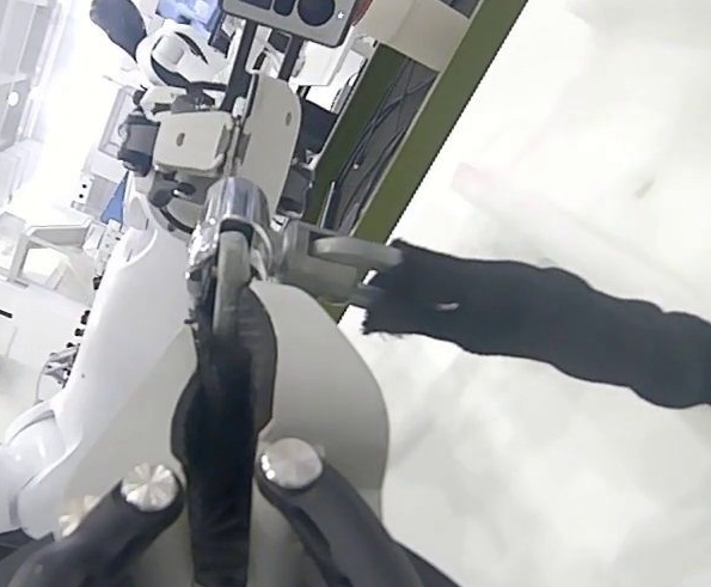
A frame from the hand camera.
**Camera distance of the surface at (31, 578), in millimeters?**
Depth: 64 millimeters.

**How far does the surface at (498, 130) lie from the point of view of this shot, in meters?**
It's 0.496 meters away.

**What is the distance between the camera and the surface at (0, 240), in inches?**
The depth is 251.7 inches.

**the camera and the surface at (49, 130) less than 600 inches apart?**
yep

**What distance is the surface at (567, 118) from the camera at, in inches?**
Roughly 16.5 inches.

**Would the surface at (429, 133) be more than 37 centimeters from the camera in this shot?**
yep

